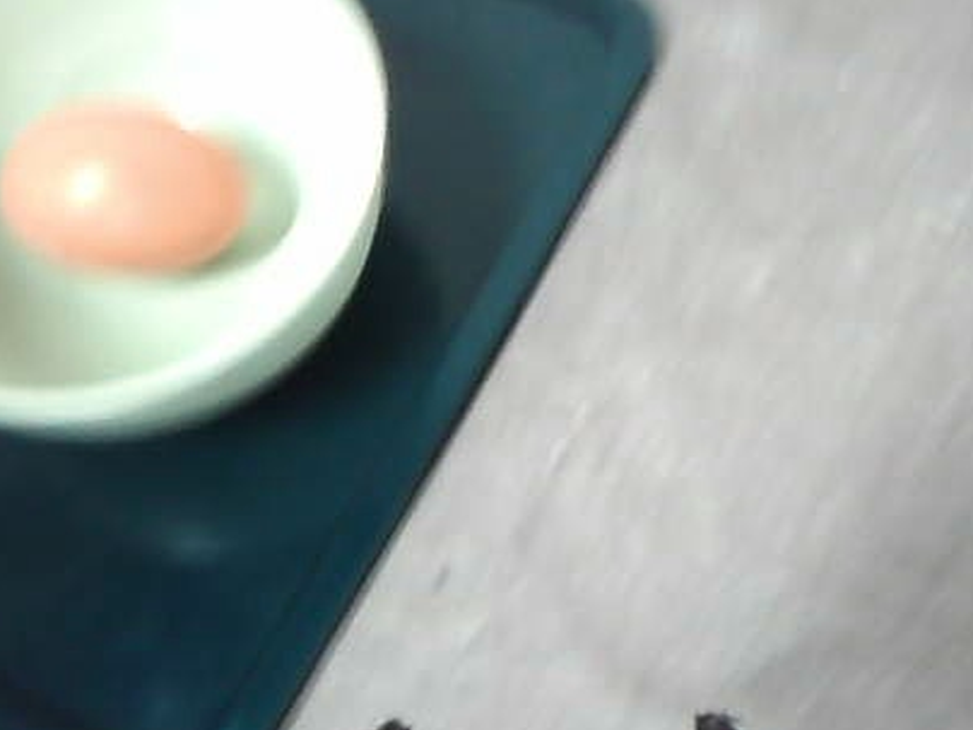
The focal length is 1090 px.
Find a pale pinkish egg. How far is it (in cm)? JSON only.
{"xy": [107, 189], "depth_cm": 25.0}
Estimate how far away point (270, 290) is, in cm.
28.7
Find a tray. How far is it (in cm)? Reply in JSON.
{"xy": [119, 610], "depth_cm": 26.8}
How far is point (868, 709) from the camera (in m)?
0.259
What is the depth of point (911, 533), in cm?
27.2
